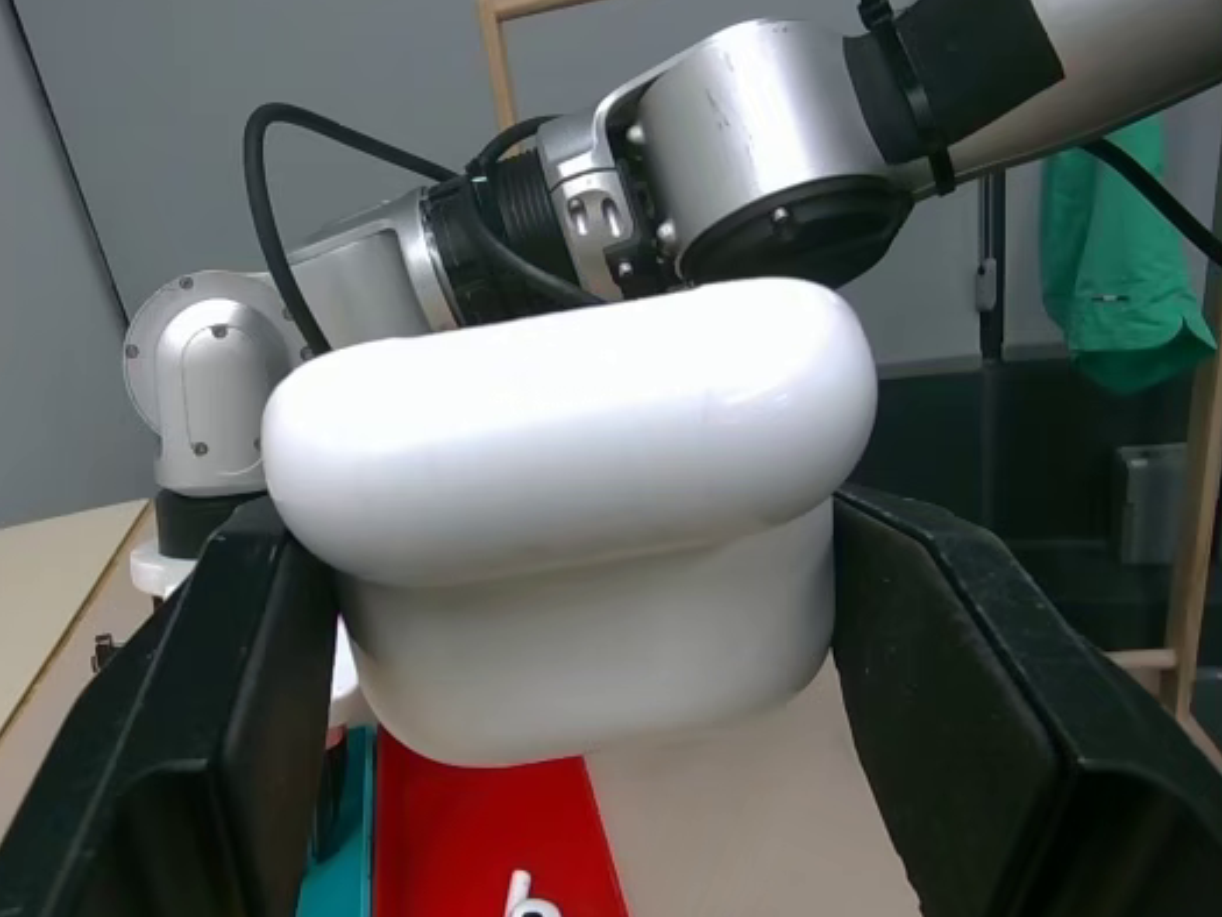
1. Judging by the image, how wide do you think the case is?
Just about 0.044m.
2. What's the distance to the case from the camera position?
Its depth is about 0.075m.
